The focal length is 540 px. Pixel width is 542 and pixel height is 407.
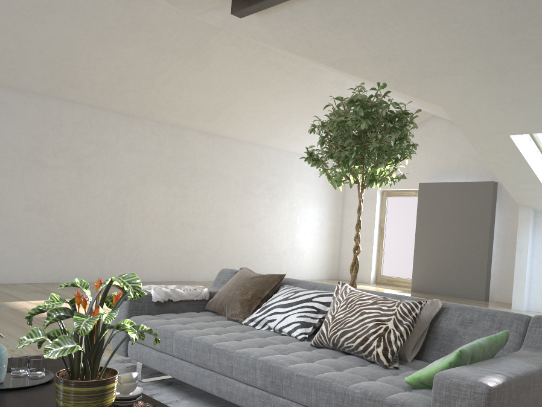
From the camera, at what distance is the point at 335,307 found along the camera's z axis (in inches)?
105

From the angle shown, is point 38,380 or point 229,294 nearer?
point 38,380

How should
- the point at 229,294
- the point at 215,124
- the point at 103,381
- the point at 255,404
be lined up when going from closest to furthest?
the point at 103,381 < the point at 255,404 < the point at 229,294 < the point at 215,124

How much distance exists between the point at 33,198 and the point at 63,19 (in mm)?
2677

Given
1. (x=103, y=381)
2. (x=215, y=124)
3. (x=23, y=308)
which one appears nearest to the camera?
(x=103, y=381)

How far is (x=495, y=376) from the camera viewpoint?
172cm

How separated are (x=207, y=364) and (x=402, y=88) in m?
5.21

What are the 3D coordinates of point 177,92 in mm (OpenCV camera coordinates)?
(-1477, -1742, 8778)

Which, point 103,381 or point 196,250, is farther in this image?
point 196,250

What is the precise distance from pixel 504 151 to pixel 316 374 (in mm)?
6211

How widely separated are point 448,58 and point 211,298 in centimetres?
406

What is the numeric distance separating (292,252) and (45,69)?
19.9 ft

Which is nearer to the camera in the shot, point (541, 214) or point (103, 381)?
point (103, 381)

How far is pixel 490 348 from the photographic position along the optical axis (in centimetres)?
201

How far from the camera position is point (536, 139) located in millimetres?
7454

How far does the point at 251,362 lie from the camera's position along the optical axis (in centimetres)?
243

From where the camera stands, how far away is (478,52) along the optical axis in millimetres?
5802

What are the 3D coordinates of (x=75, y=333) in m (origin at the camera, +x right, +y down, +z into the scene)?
(-0.62, 0.41, 1.71)

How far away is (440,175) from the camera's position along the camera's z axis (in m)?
11.0

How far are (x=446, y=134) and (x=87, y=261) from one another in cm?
731

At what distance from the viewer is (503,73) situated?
596cm

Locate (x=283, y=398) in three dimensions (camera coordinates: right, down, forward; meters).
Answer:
(0.05, 0.85, 2.28)

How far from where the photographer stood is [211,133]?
33.7 feet
